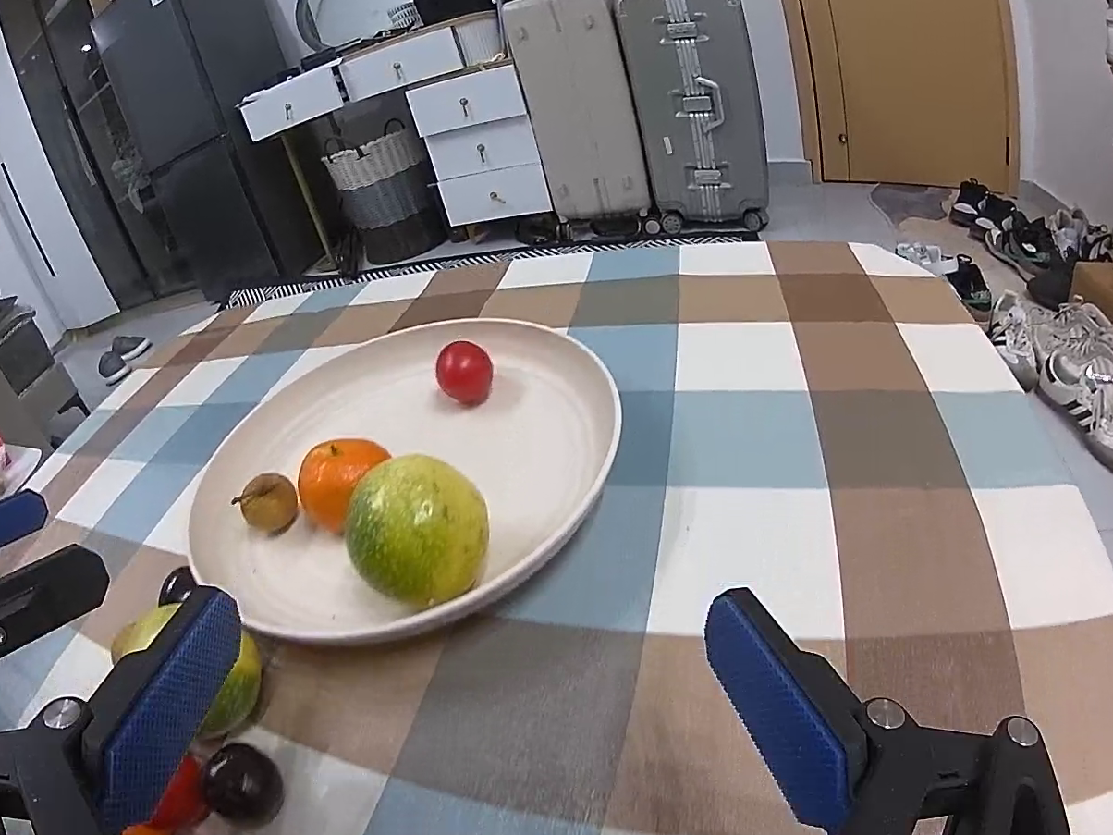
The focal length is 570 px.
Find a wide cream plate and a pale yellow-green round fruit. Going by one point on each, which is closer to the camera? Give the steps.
Wide cream plate: pixel (541, 441), depth: about 27.4 cm
Pale yellow-green round fruit: pixel (418, 521), depth: about 18.6 cm
Comparison: 18.6 < 27.4
Closer to the camera: pale yellow-green round fruit
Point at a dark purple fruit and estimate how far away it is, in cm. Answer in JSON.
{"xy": [238, 779], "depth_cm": 15.0}
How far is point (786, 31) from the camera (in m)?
1.73
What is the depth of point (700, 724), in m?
0.15
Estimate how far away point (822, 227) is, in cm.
167.6
